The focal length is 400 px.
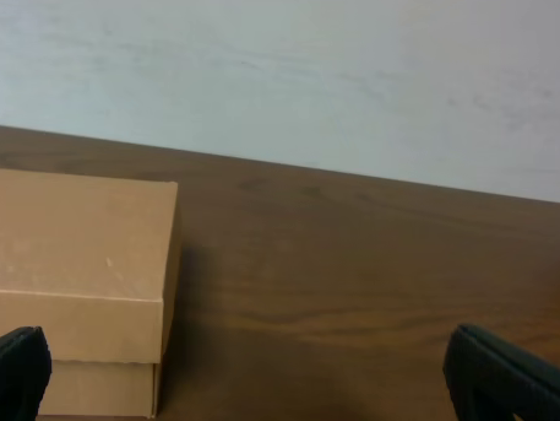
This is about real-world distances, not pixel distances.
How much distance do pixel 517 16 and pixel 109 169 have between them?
565 mm

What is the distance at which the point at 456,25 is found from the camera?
0.542m

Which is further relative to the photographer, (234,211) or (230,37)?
(230,37)

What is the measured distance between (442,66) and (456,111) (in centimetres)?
7.0

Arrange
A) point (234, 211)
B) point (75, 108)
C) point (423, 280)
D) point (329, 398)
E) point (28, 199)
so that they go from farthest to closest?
point (75, 108) > point (234, 211) > point (423, 280) > point (329, 398) > point (28, 199)

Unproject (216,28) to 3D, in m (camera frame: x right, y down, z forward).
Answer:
(-0.087, -0.245, 0.529)

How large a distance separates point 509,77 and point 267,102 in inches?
13.12

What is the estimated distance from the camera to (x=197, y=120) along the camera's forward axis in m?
0.593

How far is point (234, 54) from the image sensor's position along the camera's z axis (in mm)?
547

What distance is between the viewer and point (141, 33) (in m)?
0.527

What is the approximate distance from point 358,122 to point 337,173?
0.270 ft

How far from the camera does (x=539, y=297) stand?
442 mm

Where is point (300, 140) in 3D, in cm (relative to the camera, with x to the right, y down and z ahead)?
(3.0, -10.7, 61.5)

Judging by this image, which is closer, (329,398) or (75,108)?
(329,398)

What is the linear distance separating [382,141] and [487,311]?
0.982 ft

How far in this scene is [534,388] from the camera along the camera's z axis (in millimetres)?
73

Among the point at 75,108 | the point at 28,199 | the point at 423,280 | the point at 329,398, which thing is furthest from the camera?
the point at 75,108

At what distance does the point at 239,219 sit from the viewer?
18.32 inches

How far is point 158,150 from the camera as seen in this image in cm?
58.8

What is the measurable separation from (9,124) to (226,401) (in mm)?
569

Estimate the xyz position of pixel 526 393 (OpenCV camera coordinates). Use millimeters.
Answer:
(44, 33, 75)

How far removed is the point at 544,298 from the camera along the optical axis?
44.1 cm

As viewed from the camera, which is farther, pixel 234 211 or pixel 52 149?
pixel 52 149
